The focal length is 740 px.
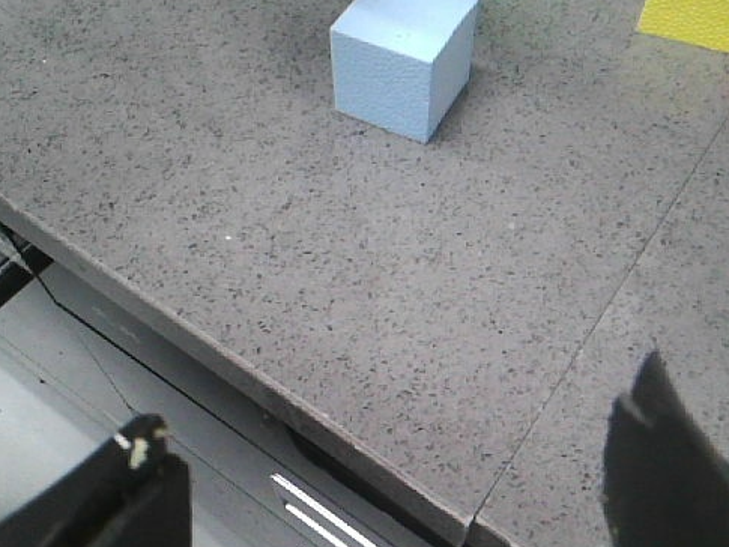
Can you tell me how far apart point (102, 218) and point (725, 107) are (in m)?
0.36

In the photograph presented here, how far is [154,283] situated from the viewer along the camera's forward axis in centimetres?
36.8

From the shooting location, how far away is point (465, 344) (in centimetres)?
34.8

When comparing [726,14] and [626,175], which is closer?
[626,175]

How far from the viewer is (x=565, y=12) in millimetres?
478

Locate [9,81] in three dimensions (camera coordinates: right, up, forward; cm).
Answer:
(-21.2, 11.5, 44.8)

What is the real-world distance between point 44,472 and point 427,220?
0.98 meters

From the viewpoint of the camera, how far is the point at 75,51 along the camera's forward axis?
0.46m

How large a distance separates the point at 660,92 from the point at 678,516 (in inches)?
15.68

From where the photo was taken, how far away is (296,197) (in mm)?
397

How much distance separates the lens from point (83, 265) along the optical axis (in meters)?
0.39

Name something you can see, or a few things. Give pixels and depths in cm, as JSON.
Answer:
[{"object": "resting block", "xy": [403, 51], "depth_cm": 37.2}]

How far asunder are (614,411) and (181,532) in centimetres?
6.8

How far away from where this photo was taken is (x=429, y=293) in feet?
1.19

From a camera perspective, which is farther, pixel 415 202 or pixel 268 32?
pixel 268 32

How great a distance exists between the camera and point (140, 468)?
0.323 ft

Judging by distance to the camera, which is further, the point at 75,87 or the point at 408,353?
the point at 75,87

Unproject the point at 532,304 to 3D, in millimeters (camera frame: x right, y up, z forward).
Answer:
(82, -15, 359)
